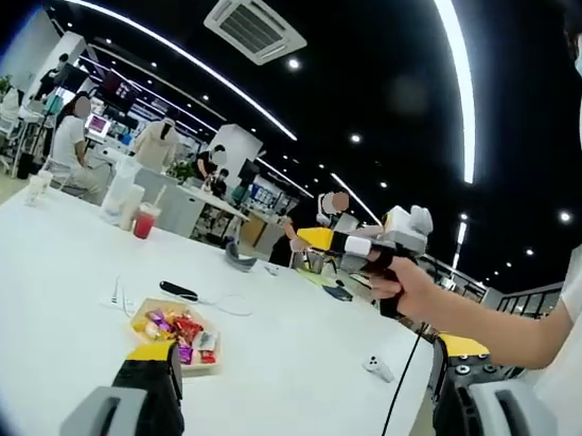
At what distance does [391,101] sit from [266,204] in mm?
4163

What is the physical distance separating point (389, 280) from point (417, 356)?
3.583ft

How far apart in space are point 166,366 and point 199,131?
6.996 m

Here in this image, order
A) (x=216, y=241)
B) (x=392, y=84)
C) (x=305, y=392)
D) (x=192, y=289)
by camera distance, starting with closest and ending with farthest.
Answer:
(x=305, y=392) → (x=192, y=289) → (x=392, y=84) → (x=216, y=241)

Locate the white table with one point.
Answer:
[64,284]

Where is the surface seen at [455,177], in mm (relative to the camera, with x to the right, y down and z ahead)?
(2596, -720, 2839)

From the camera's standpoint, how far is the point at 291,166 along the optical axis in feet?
19.649

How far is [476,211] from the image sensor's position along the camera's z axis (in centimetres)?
305.9

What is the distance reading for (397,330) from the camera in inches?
50.56

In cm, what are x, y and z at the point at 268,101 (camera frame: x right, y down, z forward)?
(-43.9, -220.6, 379.6)

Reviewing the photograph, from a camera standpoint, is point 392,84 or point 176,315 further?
point 392,84

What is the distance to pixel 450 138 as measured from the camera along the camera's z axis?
2.230 meters

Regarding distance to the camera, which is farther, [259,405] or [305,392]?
[305,392]

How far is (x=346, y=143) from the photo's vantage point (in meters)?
4.041

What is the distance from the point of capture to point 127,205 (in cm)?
68.9

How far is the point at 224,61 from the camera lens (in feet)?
9.591

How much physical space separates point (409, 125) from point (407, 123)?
0.041 m

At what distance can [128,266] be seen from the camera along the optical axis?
0.518 meters
